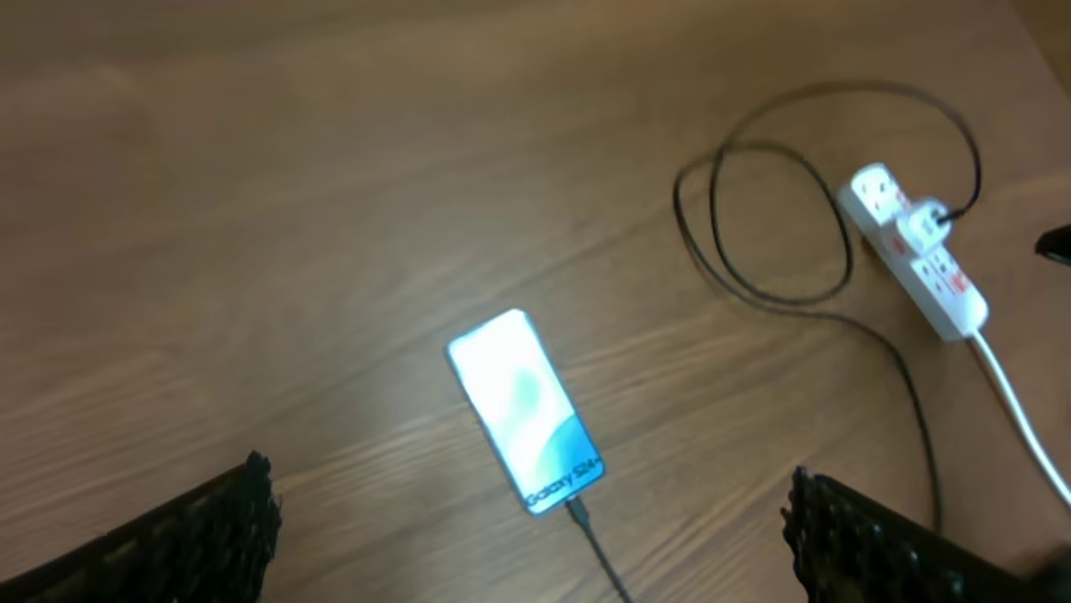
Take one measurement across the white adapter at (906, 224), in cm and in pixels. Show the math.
Actual span ~ 21.0 cm
Endpoints: (864, 168), (982, 324)
Span in pixels = sqrt((982 - 864)**2 + (324 - 168)**2) = 196 px
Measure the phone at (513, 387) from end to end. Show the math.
Actual span ~ 15.9 cm
Endpoints: (482, 326), (569, 496)
Span in pixels = sqrt((569 - 482)**2 + (496 - 326)**2) = 191 px
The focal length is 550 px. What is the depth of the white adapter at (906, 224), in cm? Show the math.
Distance from the camera = focal length * actual span / span in pixels = 550 * 21.0 / 196 = 58.9 cm
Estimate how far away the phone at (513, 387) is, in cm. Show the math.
Distance from the camera = focal length * actual span / span in pixels = 550 * 15.9 / 191 = 45.8 cm
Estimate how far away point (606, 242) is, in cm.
52.7
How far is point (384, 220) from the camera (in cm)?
48.1
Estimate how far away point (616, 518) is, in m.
0.461
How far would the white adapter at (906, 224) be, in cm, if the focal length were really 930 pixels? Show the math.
Distance from the camera = focal length * actual span / span in pixels = 930 * 21.0 / 196 = 99.6 cm
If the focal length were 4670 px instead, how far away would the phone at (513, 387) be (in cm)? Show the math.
Distance from the camera = focal length * actual span / span in pixels = 4670 * 15.9 / 191 = 388.8 cm
